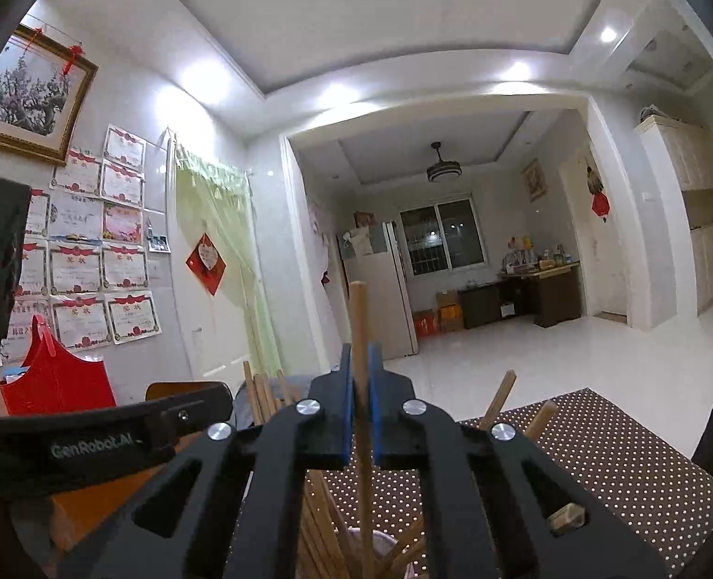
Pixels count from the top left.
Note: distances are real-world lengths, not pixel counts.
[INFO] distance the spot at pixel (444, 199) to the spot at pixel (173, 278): 13 feet
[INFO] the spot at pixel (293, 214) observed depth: 7 feet
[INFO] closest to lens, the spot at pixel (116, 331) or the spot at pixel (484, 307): the spot at pixel (116, 331)
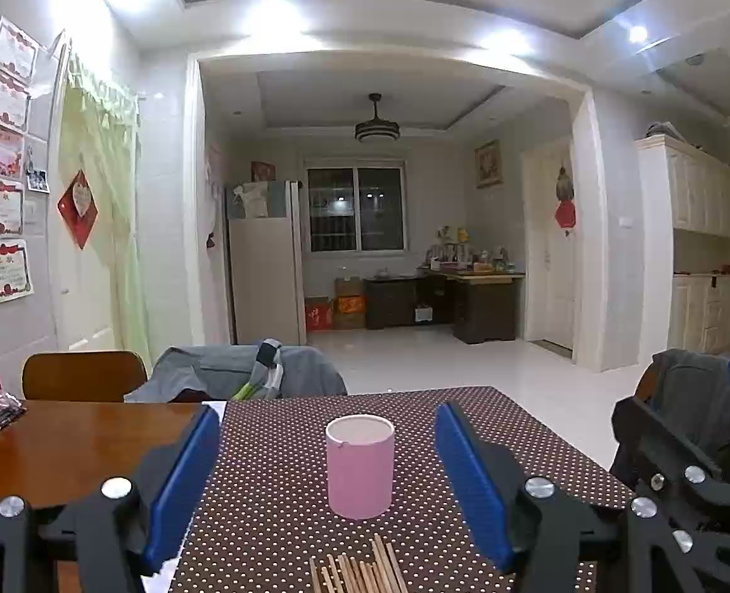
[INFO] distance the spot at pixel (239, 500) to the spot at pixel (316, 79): 11 feet
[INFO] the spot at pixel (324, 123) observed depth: 14 feet
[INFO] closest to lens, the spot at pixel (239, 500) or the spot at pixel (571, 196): the spot at pixel (239, 500)
